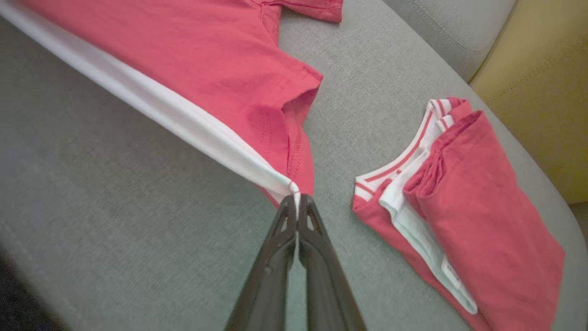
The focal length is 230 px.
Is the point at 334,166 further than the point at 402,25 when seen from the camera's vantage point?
No

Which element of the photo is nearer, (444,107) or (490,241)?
(490,241)

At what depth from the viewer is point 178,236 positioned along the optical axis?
154 millimetres

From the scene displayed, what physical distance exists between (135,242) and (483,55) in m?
0.671

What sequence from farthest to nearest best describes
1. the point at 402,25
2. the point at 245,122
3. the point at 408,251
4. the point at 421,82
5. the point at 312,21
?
the point at 402,25, the point at 421,82, the point at 312,21, the point at 408,251, the point at 245,122

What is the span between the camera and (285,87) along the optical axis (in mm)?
156

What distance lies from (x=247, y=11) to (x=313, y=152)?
127 millimetres

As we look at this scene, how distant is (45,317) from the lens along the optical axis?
0.451ft

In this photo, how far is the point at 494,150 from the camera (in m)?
0.196

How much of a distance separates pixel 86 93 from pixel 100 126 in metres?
0.030

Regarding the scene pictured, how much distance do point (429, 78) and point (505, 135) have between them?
154mm

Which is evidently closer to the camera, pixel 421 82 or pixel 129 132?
pixel 129 132

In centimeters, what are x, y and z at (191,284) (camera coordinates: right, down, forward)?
(-6.8, 6.7, 15.0)

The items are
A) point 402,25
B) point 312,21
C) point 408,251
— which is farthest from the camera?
point 402,25

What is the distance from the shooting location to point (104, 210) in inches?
5.87

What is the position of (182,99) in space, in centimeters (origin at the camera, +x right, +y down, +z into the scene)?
(-5.9, -4.4, 11.8)

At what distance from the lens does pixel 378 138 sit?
211 mm

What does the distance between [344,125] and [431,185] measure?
0.086 metres

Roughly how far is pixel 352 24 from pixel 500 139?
25.4 cm

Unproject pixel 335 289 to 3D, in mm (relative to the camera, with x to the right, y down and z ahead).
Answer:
(11, 28, 61)

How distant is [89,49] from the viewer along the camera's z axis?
0.123 meters

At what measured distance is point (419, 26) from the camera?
428mm

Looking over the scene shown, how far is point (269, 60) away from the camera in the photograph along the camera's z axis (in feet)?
0.548
